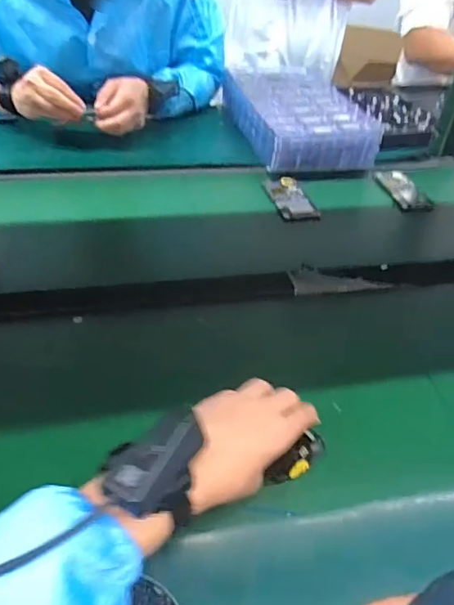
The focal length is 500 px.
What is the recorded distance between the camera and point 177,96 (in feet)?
3.326

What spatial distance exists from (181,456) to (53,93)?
76.6cm

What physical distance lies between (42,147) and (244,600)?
2.920 feet

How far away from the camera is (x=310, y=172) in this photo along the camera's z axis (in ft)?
3.141

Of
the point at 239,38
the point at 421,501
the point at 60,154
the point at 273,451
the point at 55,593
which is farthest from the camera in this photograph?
the point at 239,38

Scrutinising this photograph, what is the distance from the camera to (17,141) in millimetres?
991

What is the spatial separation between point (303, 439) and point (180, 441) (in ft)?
0.630

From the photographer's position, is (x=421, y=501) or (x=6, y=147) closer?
(x=421, y=501)

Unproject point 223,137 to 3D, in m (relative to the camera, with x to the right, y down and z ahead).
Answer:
(-0.008, -0.385, 1.185)

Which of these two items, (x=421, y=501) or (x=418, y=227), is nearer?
(x=421, y=501)

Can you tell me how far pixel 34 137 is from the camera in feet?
3.215

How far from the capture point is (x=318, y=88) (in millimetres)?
1103

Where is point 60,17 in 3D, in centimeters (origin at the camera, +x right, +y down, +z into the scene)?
(-31.7, -54.3, 97.4)

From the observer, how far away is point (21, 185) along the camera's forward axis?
79.3 centimetres

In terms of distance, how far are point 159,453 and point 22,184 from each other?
64.0 cm

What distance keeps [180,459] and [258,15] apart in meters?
1.456

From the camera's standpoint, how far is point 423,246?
107.7 centimetres

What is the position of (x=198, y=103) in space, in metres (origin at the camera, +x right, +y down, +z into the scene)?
(-0.060, -0.418, 1.069)

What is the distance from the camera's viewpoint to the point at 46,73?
0.878 m

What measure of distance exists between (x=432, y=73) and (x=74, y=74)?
1.041 m

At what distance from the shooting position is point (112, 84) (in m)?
0.938

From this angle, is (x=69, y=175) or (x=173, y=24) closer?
(x=69, y=175)

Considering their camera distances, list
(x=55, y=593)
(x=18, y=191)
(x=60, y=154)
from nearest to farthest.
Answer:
(x=55, y=593) < (x=18, y=191) < (x=60, y=154)
